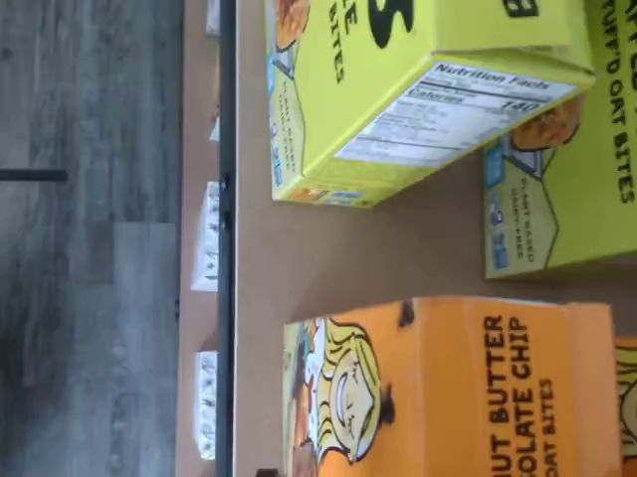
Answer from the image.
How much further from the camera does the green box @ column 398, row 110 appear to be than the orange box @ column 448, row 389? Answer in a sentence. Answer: I'd say 0.045 meters.
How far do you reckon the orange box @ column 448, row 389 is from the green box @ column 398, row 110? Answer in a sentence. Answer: They're about 0.082 meters apart.
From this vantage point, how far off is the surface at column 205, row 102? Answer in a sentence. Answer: The surface at column 205, row 102 sits about 0.947 meters away.
